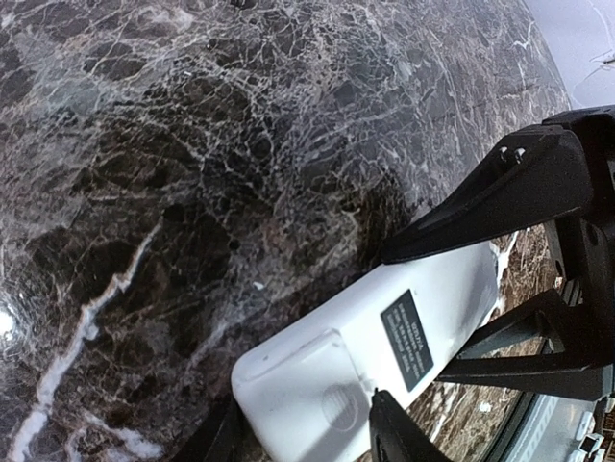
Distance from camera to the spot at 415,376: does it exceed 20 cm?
No.

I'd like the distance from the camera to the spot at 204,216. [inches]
3.8 in.

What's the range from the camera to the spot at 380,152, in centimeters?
13.3 cm.

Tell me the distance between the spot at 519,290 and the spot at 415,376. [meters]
0.143 m.

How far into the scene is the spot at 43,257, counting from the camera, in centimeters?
7.2 cm.

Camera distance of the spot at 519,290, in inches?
7.8 in.

